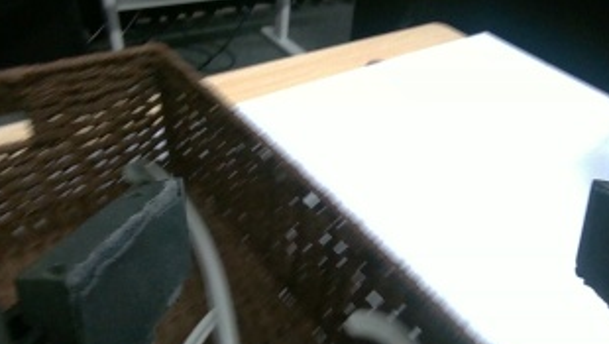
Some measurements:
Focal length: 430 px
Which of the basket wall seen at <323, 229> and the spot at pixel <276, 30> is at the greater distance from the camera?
the spot at pixel <276, 30>
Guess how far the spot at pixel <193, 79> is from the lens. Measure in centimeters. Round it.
around 29cm
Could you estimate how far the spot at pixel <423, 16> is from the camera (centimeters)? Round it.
around 147cm
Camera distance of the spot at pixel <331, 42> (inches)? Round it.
around 88in
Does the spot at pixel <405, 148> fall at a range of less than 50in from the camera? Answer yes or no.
yes
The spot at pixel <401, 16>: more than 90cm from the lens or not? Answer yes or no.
yes
